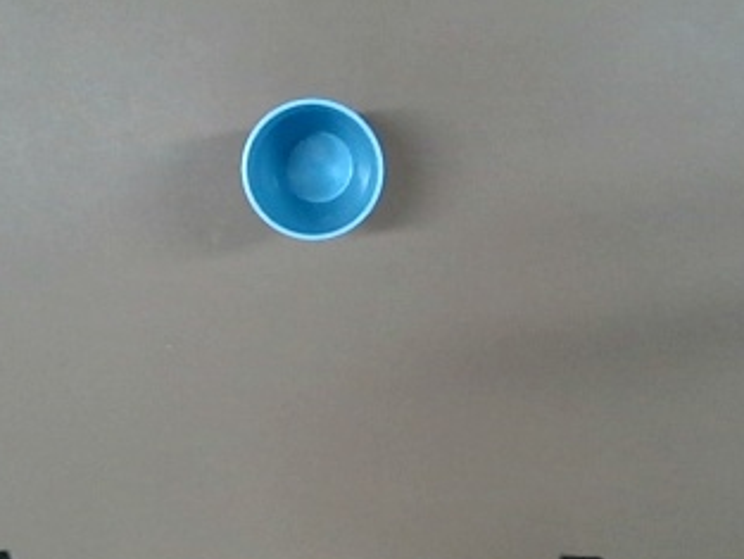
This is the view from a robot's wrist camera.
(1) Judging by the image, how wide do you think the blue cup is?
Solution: Approx. 8.5 cm
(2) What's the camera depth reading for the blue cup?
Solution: Approx. 60.4 cm
